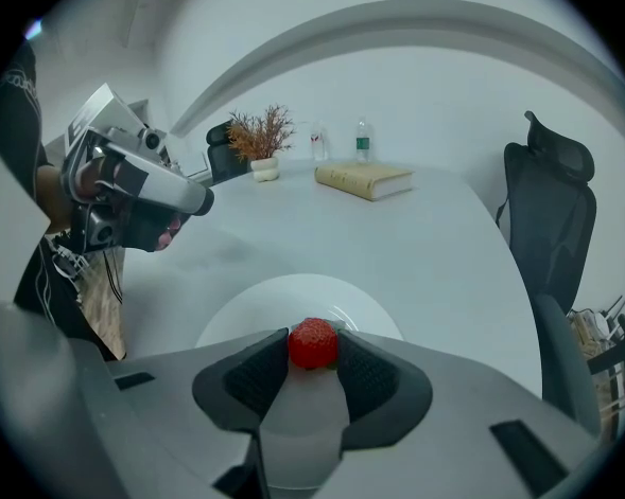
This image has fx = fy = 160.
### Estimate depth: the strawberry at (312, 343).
Around 0.095 metres.

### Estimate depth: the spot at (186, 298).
Around 0.155 metres.

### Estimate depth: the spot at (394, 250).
Around 0.183 metres.

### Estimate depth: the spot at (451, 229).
Around 0.208 metres.

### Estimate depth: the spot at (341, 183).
Around 0.365 metres.

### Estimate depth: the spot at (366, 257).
Around 0.179 metres.

